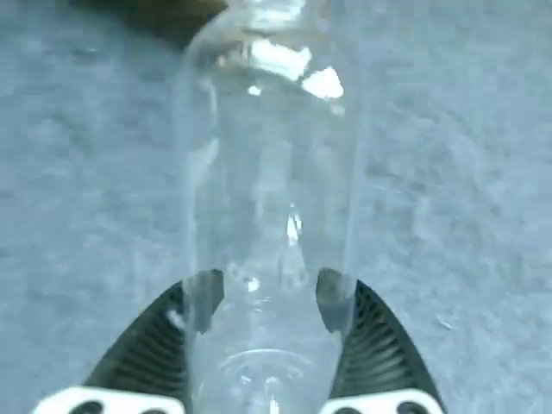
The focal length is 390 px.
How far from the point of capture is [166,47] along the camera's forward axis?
20.5 centimetres

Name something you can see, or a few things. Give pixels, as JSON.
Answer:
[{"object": "uncapped clear bottle", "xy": [272, 172]}]

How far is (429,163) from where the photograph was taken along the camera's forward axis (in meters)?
0.23

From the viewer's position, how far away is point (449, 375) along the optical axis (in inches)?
9.58

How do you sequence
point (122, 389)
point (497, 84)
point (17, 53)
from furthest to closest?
point (497, 84), point (17, 53), point (122, 389)

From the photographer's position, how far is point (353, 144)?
0.21 m

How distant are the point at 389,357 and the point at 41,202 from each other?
19.9cm

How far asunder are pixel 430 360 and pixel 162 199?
18.7 cm

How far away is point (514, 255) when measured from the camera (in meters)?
0.24

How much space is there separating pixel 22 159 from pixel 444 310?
25.2 cm

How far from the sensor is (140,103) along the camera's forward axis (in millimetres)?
206

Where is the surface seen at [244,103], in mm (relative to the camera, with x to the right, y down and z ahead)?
(-18, -46, 171)

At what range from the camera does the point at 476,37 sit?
224 mm

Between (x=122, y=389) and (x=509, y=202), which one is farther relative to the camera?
(x=509, y=202)

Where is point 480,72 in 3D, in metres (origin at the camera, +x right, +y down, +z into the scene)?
(0.113, -0.078, 0.226)

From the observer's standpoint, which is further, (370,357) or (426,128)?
(426,128)

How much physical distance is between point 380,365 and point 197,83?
15.5 cm

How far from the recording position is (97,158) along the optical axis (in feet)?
0.68
